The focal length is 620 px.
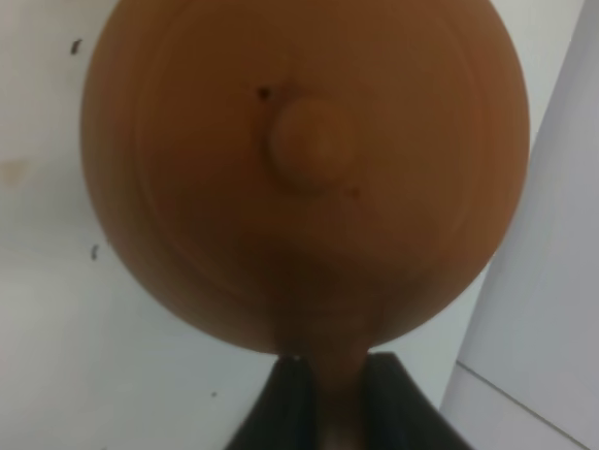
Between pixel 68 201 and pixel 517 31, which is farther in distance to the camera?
pixel 517 31

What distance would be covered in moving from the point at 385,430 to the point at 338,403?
19 millimetres

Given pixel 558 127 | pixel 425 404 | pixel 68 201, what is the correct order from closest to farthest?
pixel 425 404
pixel 68 201
pixel 558 127

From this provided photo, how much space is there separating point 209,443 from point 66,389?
0.107 m

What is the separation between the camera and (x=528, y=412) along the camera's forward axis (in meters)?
0.565

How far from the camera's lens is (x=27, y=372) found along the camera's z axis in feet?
0.710

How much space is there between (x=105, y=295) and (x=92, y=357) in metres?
0.026

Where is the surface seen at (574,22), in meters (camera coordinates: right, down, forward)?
(0.190, -0.140, 0.433)

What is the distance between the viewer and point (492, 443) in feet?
1.973

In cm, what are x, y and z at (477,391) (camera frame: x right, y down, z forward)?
(17.2, 16.1, 60.1)

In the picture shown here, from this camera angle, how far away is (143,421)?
273mm

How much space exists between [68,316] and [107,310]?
1.5 centimetres

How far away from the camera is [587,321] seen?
50.5 cm

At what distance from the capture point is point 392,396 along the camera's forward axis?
96 mm

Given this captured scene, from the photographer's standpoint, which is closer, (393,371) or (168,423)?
(393,371)

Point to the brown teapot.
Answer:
(307, 151)

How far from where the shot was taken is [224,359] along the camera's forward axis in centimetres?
29.7

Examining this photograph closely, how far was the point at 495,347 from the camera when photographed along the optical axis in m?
0.574
